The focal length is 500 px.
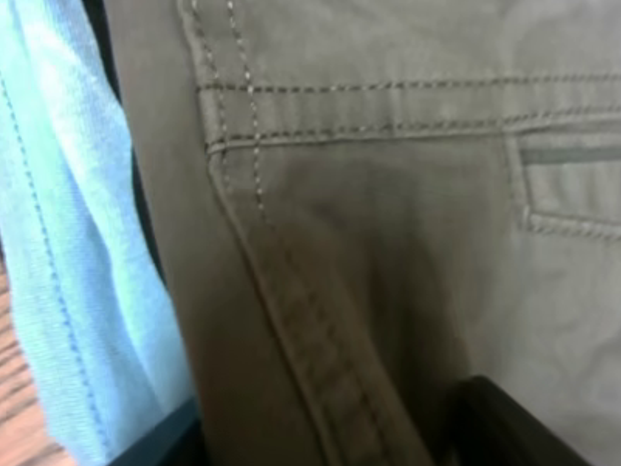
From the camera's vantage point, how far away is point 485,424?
76 mm

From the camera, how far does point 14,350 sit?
129mm

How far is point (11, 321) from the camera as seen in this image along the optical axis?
0.130 metres

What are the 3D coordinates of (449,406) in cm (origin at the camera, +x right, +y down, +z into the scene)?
(3.0, 3.7, 10.5)

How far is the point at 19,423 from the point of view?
127 millimetres

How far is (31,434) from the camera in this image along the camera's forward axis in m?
0.127

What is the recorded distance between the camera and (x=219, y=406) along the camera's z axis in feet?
0.271

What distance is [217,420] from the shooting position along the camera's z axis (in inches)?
3.17

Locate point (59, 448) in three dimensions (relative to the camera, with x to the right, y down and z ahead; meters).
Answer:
(-0.060, 0.052, 0.127)

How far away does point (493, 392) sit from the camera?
0.081m

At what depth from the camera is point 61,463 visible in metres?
0.127
